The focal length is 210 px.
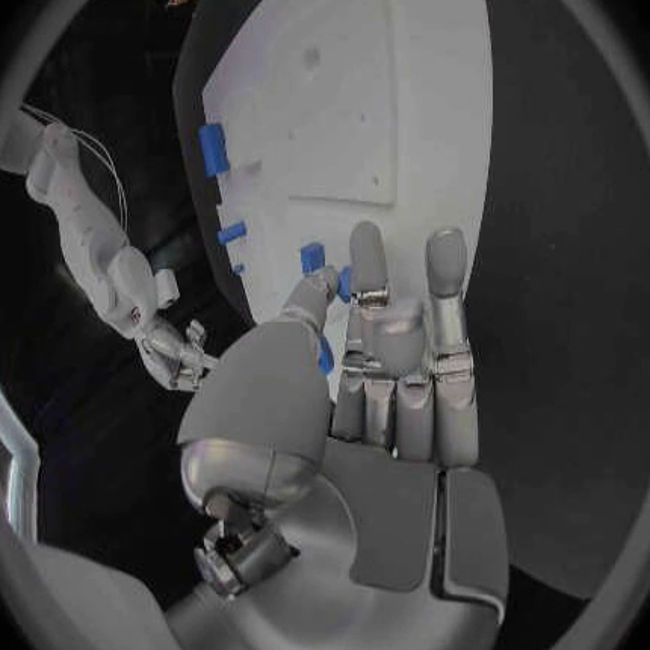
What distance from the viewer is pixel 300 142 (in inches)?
5.66

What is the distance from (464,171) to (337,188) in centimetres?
8.9

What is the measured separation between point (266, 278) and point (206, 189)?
0.934 ft

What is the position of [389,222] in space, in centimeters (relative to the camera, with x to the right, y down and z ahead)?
(4.3, -5.5, 12.7)

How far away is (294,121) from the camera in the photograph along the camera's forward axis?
0.449ft

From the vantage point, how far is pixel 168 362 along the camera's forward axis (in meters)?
0.28

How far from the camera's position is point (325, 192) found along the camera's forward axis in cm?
15.0

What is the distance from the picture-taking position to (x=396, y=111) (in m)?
0.09

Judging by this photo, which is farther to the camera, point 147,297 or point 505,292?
point 147,297

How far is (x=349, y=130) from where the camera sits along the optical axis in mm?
110

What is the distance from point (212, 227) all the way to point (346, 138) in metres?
0.51

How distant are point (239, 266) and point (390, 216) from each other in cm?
29.9

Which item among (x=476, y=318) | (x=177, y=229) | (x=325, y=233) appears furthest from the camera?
(x=177, y=229)

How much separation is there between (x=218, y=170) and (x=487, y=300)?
1.121ft

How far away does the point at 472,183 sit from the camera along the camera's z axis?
0.08 m

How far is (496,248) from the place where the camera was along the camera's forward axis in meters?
0.08

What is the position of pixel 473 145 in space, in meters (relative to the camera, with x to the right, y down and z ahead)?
(0.073, -0.070, 0.069)

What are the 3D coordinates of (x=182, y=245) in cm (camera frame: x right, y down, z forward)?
(-70.7, -31.3, 84.2)

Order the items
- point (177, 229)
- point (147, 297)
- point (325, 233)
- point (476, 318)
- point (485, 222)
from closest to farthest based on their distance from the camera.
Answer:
point (485, 222), point (476, 318), point (325, 233), point (147, 297), point (177, 229)

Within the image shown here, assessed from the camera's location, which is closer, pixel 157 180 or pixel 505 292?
pixel 505 292

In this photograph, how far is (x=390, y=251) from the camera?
0.14 m

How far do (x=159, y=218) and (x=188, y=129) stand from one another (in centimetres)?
55.3
